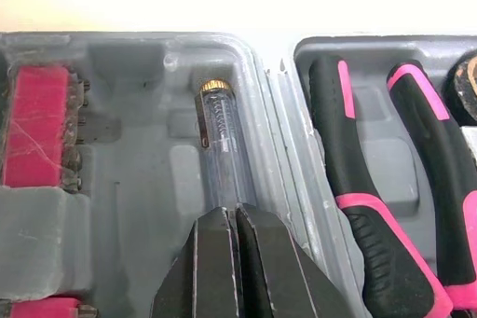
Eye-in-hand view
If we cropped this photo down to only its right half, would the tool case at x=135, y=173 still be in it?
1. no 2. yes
1
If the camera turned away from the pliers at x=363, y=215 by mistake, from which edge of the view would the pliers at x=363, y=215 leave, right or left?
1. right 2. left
1
